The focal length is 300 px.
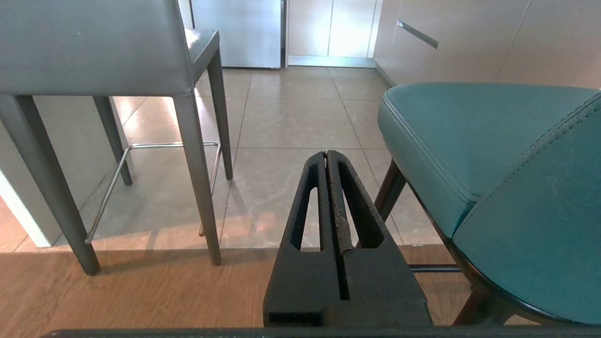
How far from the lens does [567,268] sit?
219 millimetres

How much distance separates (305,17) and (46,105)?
72.14 inches

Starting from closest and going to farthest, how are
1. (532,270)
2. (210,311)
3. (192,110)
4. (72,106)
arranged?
(532,270) < (192,110) < (210,311) < (72,106)

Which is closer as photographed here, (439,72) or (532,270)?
(532,270)

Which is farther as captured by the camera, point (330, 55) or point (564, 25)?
point (330, 55)

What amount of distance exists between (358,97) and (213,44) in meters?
1.38

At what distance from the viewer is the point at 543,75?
0.89 metres

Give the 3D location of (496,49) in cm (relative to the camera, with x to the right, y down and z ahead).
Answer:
(69.5, -43.8, 108.5)

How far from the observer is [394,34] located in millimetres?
2037

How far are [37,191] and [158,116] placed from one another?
2.921 ft

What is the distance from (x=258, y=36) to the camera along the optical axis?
87.68 inches

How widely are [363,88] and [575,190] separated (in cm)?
211.0

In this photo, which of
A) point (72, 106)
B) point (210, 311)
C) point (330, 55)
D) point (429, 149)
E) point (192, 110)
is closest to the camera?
point (429, 149)

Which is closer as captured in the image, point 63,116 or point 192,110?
point 192,110

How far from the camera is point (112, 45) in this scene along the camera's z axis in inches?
21.35

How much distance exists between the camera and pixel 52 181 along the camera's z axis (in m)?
0.69

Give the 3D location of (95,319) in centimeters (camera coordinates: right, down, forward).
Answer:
(-54.7, 39.1, 77.4)

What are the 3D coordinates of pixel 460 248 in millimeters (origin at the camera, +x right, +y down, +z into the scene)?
(158, 79, 303)

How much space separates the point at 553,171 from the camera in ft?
0.66

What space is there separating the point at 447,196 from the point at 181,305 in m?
0.78

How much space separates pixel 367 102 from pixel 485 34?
929mm

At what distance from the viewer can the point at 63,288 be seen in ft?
2.74

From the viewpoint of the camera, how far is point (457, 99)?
45.8cm
